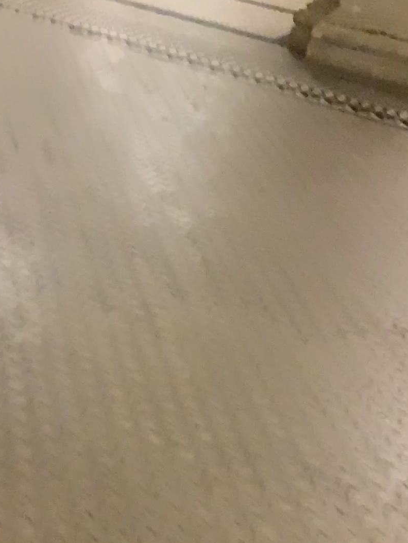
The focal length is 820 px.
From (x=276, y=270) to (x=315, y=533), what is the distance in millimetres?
1023

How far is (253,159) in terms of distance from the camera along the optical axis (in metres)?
3.20

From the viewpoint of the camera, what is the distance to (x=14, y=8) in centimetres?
465

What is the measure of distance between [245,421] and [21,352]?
565 millimetres

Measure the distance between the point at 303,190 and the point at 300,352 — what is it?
1041 millimetres

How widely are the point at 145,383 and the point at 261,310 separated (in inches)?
18.7

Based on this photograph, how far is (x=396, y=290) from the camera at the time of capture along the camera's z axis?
8.00 ft

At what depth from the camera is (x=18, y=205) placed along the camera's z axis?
262 centimetres

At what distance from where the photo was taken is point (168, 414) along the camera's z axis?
1.82m

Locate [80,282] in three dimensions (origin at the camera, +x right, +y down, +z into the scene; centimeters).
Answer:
(-34, 3, 227)

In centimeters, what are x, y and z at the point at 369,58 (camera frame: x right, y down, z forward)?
(82, -104, 419)

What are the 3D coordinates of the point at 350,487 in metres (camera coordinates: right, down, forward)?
(0.30, 0.45, 1.68)

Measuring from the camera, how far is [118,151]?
3108mm

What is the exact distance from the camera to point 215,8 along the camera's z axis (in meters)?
5.14

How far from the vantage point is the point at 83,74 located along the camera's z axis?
3.85m

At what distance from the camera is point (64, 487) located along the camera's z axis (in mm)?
1589
